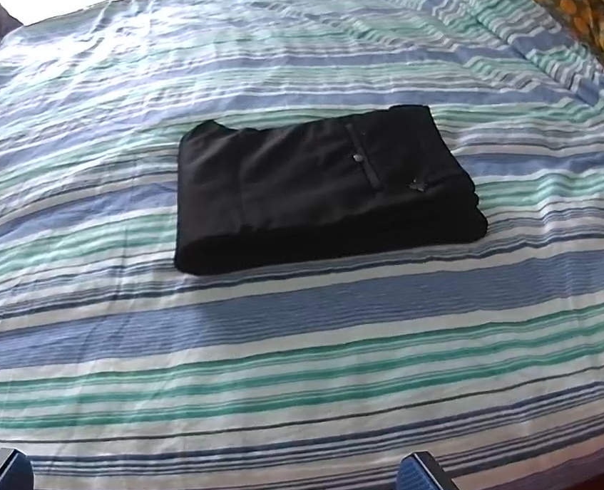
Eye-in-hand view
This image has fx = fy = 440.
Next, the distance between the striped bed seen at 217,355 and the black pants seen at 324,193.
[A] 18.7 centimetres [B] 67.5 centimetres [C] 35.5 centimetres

A

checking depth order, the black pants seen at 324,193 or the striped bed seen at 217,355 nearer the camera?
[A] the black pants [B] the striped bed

B

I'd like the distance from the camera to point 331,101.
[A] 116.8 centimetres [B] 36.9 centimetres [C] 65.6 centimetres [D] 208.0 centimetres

C

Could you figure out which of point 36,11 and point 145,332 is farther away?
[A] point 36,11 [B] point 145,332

A

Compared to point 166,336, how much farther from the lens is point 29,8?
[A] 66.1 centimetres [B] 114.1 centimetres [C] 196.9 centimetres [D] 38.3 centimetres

C

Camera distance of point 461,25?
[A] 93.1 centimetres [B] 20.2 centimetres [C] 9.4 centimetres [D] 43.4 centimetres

A

